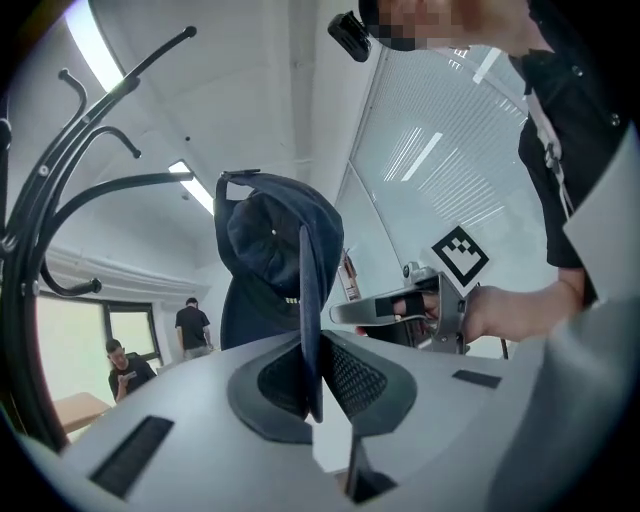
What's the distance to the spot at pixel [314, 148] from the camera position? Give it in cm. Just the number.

212.3

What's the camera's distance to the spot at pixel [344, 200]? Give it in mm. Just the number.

1809

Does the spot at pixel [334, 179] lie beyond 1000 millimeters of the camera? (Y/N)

Y

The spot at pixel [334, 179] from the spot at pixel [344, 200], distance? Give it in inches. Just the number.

12.6

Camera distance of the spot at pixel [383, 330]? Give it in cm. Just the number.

20.6

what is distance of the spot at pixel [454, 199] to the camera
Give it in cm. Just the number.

60.7

